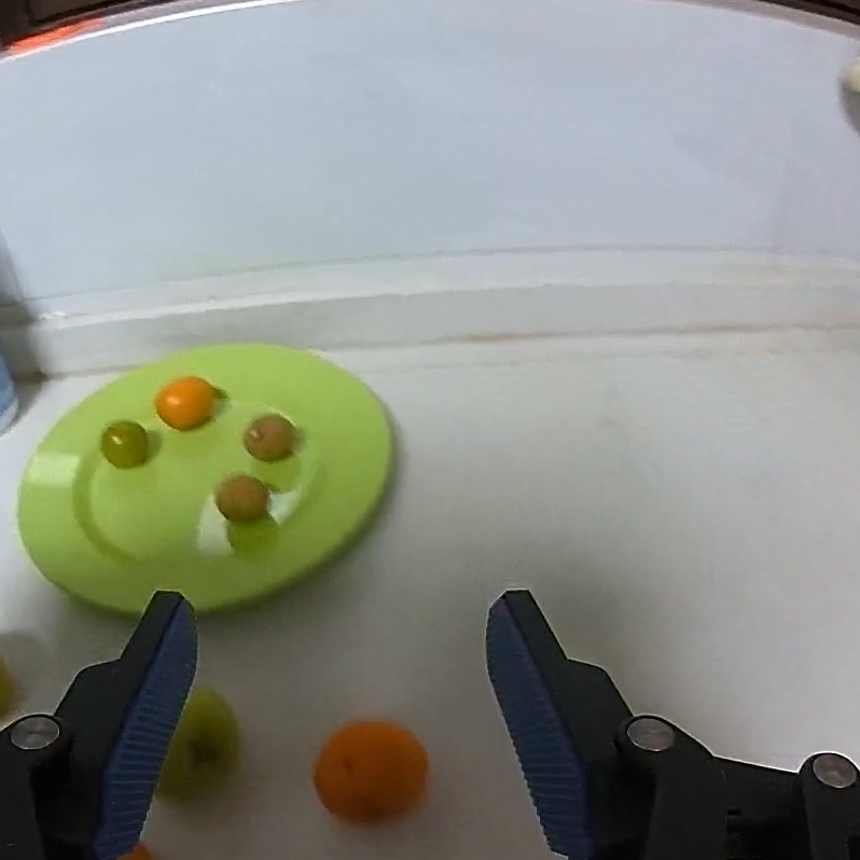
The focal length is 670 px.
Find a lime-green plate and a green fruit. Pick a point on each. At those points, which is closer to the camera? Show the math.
Lime-green plate: pixel (107, 532), depth ≈ 35.1 cm
Green fruit: pixel (209, 737), depth ≈ 22.2 cm
Depths: 22.2 < 35.1
Closer to the camera: green fruit
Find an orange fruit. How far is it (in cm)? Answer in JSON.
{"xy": [371, 771], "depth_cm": 20.9}
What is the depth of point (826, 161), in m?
0.373
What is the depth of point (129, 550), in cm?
34.0
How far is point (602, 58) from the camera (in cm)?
35.0
